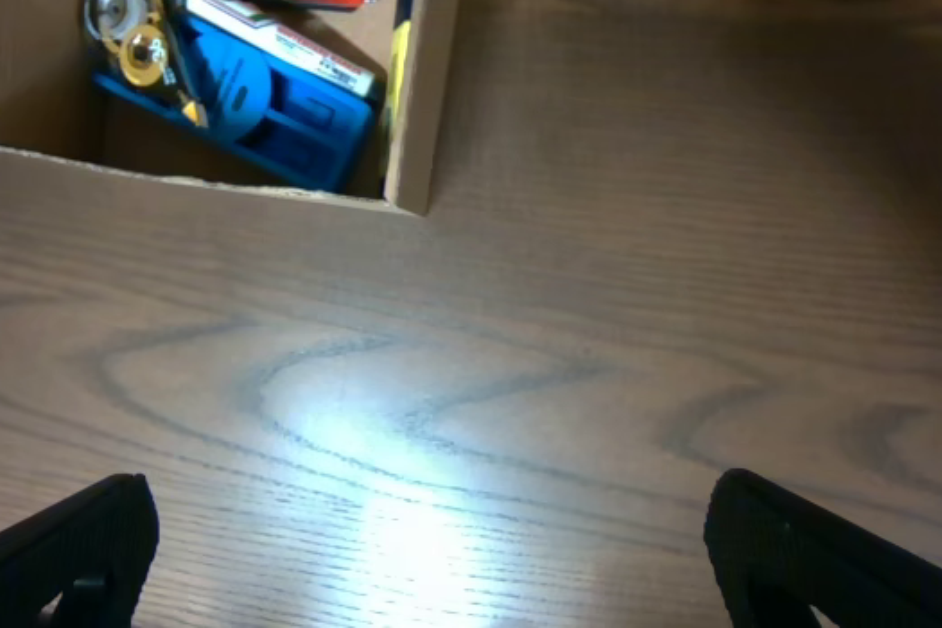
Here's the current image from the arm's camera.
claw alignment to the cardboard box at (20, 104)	18.8 cm left, 4.4 cm up
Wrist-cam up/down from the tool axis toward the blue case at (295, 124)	Up
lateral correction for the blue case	6.7 cm left
